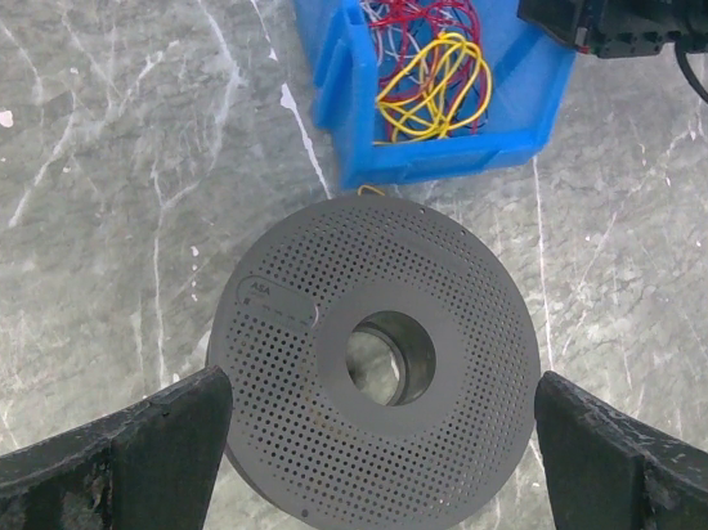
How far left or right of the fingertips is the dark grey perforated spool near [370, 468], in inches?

Left 0.5 in.

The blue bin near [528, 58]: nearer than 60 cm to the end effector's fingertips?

Yes.

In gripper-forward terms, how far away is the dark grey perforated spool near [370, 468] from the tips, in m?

Around 0.042 m.

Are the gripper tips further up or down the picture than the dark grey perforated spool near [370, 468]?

Up.

